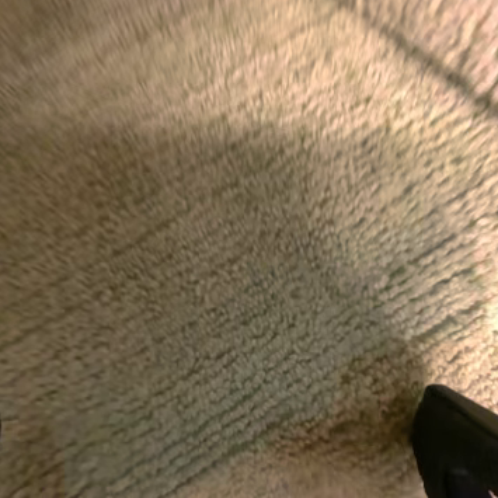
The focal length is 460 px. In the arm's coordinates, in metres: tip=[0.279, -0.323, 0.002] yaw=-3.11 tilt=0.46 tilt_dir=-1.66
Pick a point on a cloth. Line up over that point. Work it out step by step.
Cloth: pixel (206, 212)
Spot straight below the gripper: (196, 397)
Gap right in the picture ≈ 0.001 m
Gap up in the picture ≈ 0.042 m
Picture right, in the arm's axes = (cos(yaw), sin(yaw)) = (cos(-3.11), sin(-3.11)) = (-1.000, -0.032)
Picture up, in the arm's axes = (-sin(yaw), cos(yaw)) = (0.032, -1.000)
Move = gap right · picture right + gap up · picture up = 0.001 · (-1.000, -0.032) + 0.042 · (0.032, -1.000) = (0.000, -0.042) m
New position = tip + move = (0.279, -0.323) + (0.000, -0.042) = (0.279, -0.365) m
Distance to move = √(0.000² + (-0.042)²) = 0.042 m
Lined up to begin with (within 0.02 m)? 0.042 ≥ 0.02, so no
